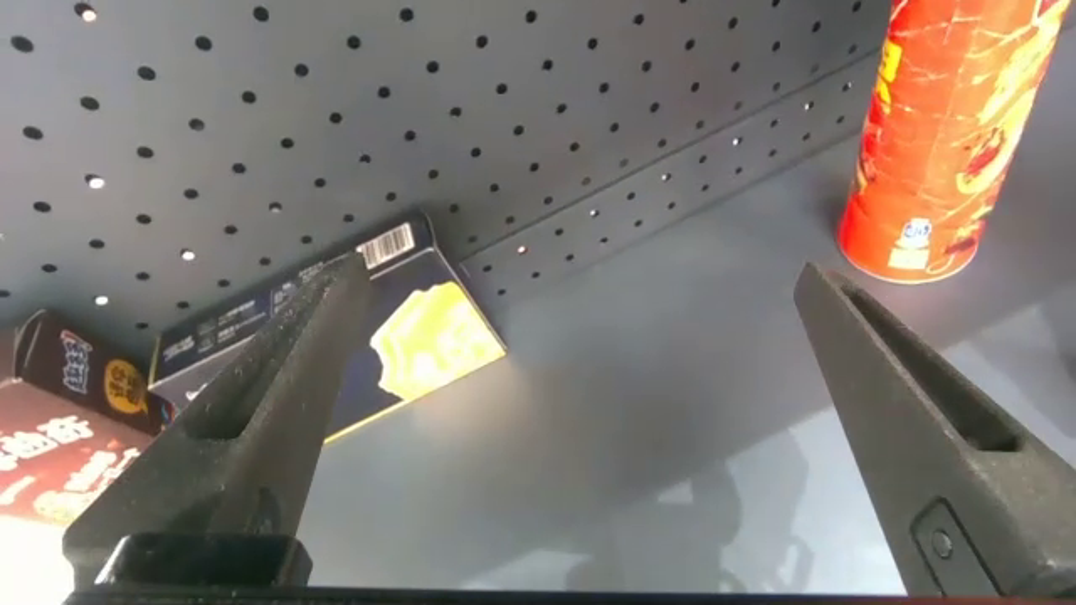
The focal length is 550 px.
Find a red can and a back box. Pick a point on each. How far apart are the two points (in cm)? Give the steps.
Red can: at (932, 152), depth ≈ 23.1 cm
Back box: at (379, 328), depth ≈ 29.1 cm
Difference across the image ≈ 26.2 cm
Depth difference = 29.1 − 23.1 = 6.0 cm
Total distance = √(difference across the image² + depth difference²) = √(26.2² + 6.0²) = 26.9 cm
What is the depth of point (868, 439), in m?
0.10
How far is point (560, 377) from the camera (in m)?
0.32
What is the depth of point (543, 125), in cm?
28.5
